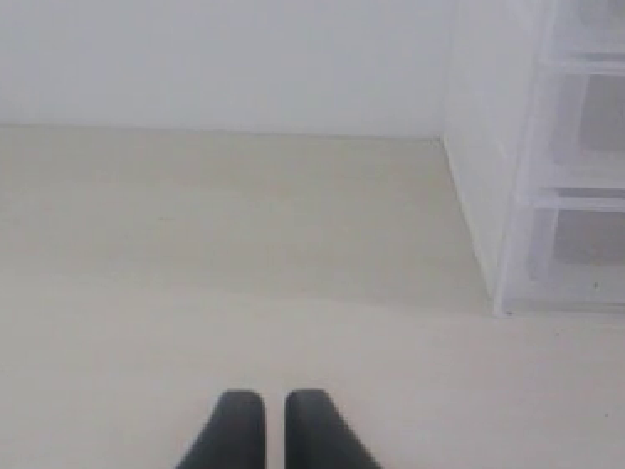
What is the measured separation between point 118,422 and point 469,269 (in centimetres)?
24.0

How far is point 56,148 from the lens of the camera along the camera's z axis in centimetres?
66.4

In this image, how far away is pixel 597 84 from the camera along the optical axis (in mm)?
421

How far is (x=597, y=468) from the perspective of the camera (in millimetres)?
374

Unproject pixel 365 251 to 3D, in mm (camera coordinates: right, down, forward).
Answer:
(34, 11, 534)

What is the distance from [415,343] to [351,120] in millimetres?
287

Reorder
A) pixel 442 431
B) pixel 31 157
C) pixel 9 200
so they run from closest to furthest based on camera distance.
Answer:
pixel 442 431
pixel 9 200
pixel 31 157

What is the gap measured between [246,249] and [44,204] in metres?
0.157

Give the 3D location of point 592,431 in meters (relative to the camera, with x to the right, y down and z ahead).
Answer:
(0.131, 0.093, 0.395)

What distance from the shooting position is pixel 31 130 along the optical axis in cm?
69.7

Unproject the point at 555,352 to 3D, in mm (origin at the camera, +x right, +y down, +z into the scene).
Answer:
(129, 63, 448)

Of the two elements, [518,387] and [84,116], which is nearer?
[518,387]

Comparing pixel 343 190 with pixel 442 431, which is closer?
pixel 442 431

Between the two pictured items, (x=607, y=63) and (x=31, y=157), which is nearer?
(x=607, y=63)

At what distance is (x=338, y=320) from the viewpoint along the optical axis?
46.6 cm

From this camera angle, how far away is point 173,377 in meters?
0.418

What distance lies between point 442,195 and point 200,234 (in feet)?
0.592

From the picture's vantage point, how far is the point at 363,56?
665 mm

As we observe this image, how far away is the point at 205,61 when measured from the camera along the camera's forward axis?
670 mm

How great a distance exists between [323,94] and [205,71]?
0.098 m

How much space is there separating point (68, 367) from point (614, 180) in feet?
0.988

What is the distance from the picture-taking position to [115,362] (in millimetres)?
427

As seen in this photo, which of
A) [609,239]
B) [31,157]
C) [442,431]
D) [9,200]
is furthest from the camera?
[31,157]
